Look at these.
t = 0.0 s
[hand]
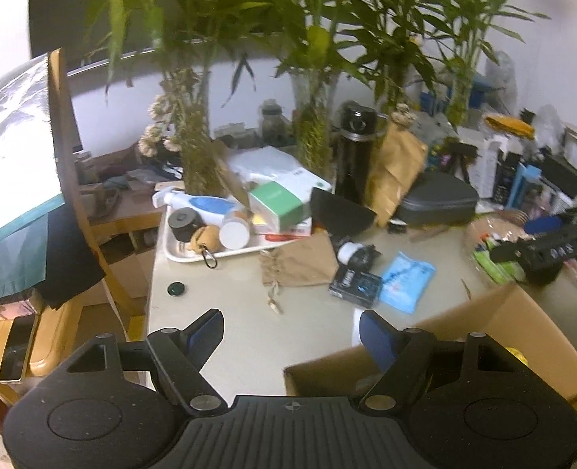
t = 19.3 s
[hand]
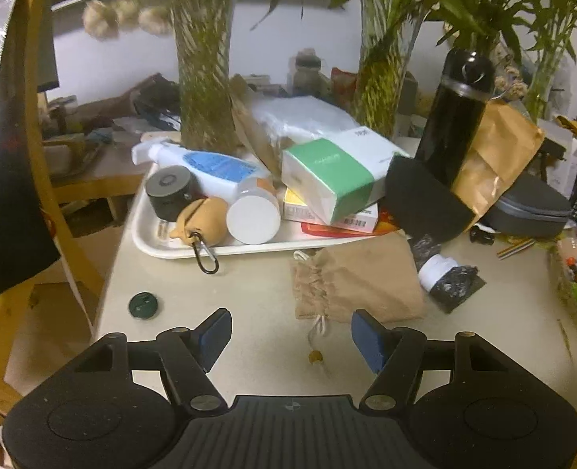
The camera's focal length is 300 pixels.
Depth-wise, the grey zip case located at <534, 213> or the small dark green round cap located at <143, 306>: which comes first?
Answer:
the small dark green round cap
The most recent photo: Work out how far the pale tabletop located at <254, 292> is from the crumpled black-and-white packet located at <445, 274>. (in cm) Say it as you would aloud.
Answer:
twenty centimetres
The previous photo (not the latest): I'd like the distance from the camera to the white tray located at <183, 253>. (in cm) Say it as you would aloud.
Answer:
fifty-three centimetres
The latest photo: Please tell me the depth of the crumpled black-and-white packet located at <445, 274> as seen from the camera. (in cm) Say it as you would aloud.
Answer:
twenty-seven centimetres
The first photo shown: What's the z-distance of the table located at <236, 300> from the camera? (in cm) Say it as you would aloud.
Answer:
forty-five centimetres
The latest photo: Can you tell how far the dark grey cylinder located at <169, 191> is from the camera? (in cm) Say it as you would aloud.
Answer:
thirty-one centimetres
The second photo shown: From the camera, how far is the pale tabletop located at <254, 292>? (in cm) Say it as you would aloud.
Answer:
twenty-eight centimetres
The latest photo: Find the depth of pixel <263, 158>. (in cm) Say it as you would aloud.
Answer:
thirty-six centimetres
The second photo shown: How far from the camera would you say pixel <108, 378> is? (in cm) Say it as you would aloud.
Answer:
six centimetres
